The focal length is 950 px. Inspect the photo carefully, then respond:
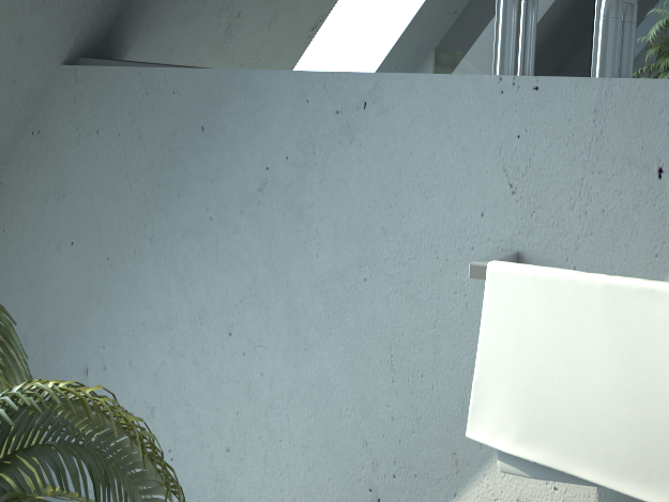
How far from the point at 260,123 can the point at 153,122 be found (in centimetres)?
33

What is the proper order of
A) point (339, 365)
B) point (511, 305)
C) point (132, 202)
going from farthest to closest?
point (132, 202) > point (339, 365) > point (511, 305)

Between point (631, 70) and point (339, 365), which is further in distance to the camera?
point (339, 365)

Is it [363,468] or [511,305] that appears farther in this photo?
[363,468]

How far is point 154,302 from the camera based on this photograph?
8.23ft

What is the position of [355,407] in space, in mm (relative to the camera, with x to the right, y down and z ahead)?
(50, 366, 2243)

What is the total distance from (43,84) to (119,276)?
57 cm

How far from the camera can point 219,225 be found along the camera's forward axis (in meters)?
2.37

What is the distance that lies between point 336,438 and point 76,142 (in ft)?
3.49

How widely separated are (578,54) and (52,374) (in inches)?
67.1

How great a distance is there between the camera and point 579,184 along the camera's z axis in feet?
6.26

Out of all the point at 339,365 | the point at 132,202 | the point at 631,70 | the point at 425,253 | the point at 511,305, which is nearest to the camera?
the point at 511,305

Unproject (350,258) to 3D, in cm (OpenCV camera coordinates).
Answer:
(4, 2, 219)

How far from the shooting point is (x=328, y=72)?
215 cm

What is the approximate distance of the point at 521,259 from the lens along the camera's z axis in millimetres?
1989

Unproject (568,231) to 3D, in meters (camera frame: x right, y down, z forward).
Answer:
(0.48, -0.04, 1.93)

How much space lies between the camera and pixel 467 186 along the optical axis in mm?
2027

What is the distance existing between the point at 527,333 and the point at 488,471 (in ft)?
1.47

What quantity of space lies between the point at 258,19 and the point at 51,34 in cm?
55

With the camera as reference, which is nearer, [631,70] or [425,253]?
[631,70]

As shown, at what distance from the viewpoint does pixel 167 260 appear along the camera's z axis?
2468 millimetres

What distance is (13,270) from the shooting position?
9.06 ft

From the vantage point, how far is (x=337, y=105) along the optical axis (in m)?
2.15
